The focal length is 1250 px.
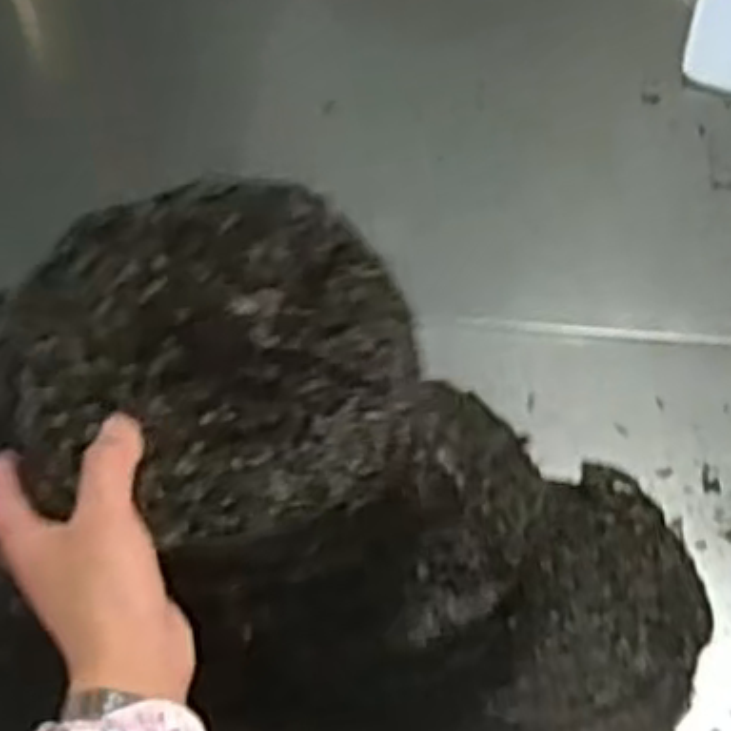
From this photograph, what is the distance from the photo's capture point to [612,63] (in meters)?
1.255

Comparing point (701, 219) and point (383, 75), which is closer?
point (701, 219)

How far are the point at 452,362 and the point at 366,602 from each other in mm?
330

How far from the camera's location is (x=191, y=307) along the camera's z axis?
0.625 meters

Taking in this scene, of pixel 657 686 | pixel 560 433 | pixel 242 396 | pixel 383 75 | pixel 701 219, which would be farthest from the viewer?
pixel 383 75

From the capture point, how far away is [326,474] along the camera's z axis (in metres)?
0.601

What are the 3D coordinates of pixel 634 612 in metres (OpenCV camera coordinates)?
(0.182, 0.167, 0.823)

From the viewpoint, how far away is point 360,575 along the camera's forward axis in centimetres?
75.6

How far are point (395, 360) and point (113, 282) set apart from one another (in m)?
0.148

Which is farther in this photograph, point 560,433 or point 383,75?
point 383,75

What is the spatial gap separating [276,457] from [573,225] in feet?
1.982

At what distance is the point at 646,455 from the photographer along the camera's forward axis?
99.9 centimetres

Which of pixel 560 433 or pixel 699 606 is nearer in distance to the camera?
pixel 699 606

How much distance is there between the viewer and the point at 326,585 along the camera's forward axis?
75.5cm

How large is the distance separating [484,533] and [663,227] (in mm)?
477

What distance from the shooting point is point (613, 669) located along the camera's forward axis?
80.7cm

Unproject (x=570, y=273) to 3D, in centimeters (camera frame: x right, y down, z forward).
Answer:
(18.2, -8.2, 110.2)

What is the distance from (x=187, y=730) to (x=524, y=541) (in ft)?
0.987

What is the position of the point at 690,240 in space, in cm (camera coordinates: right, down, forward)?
(29.4, -11.3, 111.4)

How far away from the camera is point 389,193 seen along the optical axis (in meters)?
1.156

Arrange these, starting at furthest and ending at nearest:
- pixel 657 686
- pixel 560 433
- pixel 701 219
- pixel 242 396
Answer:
pixel 701 219
pixel 560 433
pixel 657 686
pixel 242 396

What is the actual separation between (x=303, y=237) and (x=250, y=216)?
0.039 metres

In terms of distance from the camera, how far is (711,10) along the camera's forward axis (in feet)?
4.065
